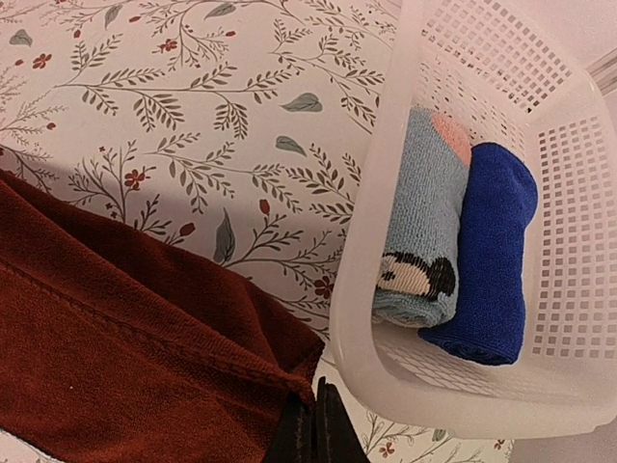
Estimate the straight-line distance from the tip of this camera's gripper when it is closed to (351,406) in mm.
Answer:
119

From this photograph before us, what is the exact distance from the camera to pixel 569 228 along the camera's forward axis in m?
0.241

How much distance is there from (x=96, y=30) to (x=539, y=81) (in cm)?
42.9

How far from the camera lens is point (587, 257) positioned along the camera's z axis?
0.215 m

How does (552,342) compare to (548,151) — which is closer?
(552,342)

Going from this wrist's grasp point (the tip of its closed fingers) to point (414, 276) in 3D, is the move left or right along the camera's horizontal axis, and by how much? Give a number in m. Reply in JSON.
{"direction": "right", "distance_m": 0.046}

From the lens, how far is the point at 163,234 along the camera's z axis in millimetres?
181

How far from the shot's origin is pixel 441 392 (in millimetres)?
101

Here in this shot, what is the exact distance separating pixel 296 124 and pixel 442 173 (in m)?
0.108

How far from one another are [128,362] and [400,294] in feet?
0.528

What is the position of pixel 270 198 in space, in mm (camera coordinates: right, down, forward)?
(-25, -20, 207)

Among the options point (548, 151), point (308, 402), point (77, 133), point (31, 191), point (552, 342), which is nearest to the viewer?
point (308, 402)

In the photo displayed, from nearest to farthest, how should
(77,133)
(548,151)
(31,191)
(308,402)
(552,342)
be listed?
(308,402)
(31,191)
(77,133)
(552,342)
(548,151)

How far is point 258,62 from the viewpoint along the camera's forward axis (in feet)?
0.753

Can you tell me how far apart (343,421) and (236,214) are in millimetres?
149

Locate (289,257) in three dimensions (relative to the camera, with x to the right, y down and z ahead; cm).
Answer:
(-1.2, 1.7, 20.2)

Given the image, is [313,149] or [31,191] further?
[313,149]

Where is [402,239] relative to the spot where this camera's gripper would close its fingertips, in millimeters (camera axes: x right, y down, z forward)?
(42, -48, 58)

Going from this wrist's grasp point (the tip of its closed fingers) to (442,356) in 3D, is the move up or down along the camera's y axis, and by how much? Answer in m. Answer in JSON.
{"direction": "down", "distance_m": 0.027}

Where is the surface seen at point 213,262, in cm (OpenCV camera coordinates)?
(-5.5, 1.9, 18.3)

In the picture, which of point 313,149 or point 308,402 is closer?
point 308,402

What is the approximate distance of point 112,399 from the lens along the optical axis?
0.505 ft

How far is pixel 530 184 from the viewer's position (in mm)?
203

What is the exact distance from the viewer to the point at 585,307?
0.660 ft

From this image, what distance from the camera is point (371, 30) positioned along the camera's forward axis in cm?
28.0

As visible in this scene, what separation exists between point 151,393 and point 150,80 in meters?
0.208

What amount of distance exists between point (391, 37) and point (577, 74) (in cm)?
21.3
